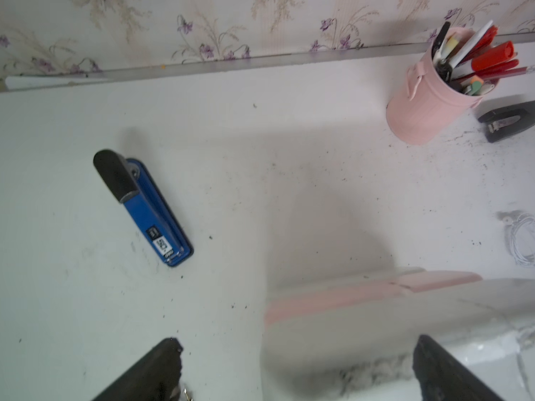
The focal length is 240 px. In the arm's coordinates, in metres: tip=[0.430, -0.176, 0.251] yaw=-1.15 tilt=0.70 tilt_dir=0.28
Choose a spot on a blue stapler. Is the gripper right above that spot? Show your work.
Blue stapler: pixel (126, 177)
Spot straight below the gripper: (277, 292)
Error right in the picture ≈ -0.180 m
Error up in the picture ≈ 0.129 m
Picture right, in the arm's axes = (cos(yaw), sin(yaw)) = (cos(-1.15), sin(-1.15)) = (0.408, -0.913)
Picture up, in the arm's axes = (-sin(yaw), cos(yaw)) = (0.913, 0.408)
Move = error right × picture right + error up × picture up = -0.180 × (0.408, -0.913) + 0.129 × (0.913, 0.408) = (0.044, 0.217) m
Goal = tip + move = (0.430, -0.176) + (0.044, 0.217) = (0.474, 0.041) m
Distance to move = √(0.044² + 0.217²) = 0.221 m
Lined up (within 0.02 m)? 0.221 ≥ 0.02, so no
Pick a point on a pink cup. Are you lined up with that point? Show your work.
Pink cup: pixel (424, 106)
Spot straight below the gripper: (277, 292)
Error right in the picture ≈ 0.191 m
Error up in the picture ≈ 0.227 m
Picture right, in the arm's axes = (cos(yaw), sin(yaw)) = (cos(-1.15), sin(-1.15)) = (0.408, -0.913)
Picture up, in the arm's axes = (-sin(yaw), cos(yaw)) = (0.913, 0.408)
Move = error right × picture right + error up × picture up = 0.191 × (0.408, -0.913) + 0.227 × (0.913, 0.408) = (0.285, -0.082) m
Goal = tip + move = (0.430, -0.176) + (0.285, -0.082) = (0.715, -0.258) m
Distance to move = √(0.285² + (-0.082)²) = 0.297 m
Lined up (within 0.02 m)? 0.297 ≥ 0.02, so no
